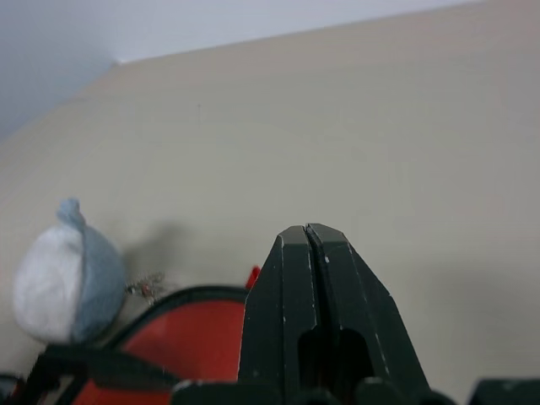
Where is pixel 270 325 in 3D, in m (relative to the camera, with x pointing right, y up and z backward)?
(0.001, -0.023, -0.062)

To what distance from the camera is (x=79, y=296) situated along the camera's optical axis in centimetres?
22.2

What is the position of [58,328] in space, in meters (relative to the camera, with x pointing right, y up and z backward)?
(-0.139, -0.085, -0.221)

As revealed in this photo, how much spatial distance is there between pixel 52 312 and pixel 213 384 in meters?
0.220

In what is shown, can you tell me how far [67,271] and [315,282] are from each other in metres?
0.212

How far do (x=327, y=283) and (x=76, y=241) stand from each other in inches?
8.54

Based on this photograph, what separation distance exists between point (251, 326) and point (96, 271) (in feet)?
0.679

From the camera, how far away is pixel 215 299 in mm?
218

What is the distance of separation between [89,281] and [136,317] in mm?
40

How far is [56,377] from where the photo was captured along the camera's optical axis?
0.642 ft

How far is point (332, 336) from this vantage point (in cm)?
6.2

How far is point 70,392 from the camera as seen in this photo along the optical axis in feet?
0.653

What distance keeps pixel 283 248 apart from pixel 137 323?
0.616 feet

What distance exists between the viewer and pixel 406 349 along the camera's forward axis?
58 millimetres

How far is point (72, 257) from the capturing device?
0.226 metres

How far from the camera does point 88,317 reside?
22.8 centimetres

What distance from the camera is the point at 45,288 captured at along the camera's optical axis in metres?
0.218

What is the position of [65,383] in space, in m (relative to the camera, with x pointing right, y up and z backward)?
(-0.123, -0.112, -0.202)
